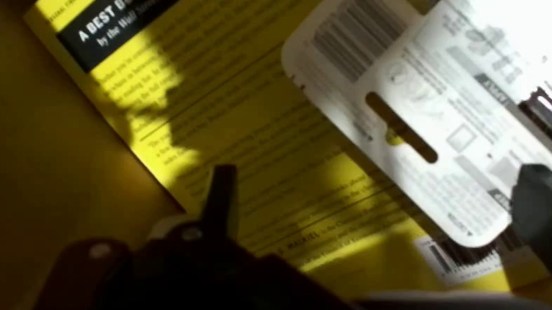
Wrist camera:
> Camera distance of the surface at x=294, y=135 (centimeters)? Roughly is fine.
21cm
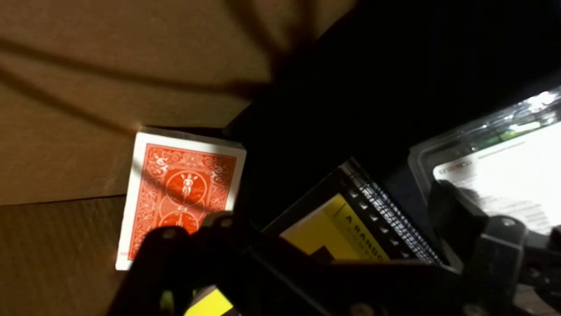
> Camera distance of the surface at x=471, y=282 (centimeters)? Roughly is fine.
8cm
